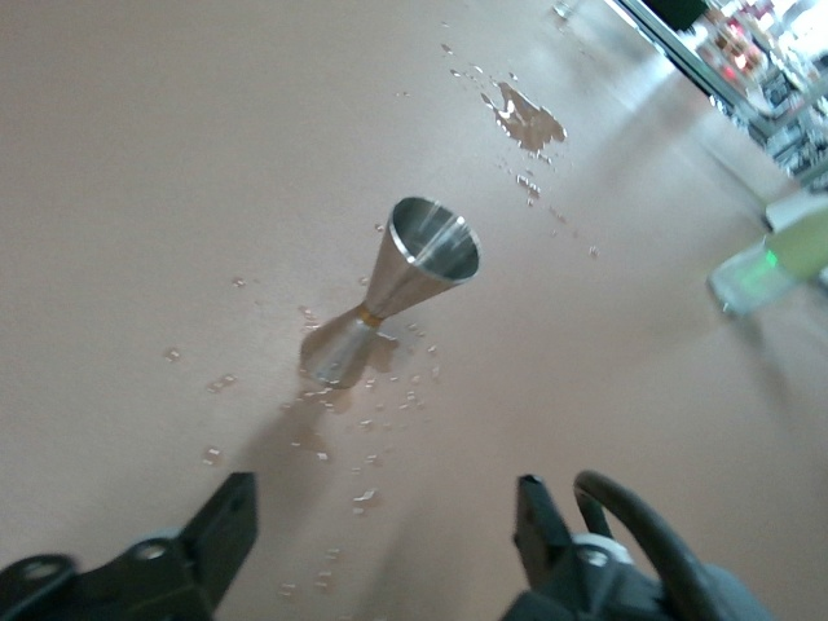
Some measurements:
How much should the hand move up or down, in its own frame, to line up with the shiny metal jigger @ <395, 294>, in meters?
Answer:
up: 0.066
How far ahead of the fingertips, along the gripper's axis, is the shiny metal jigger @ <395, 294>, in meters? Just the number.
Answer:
0.078
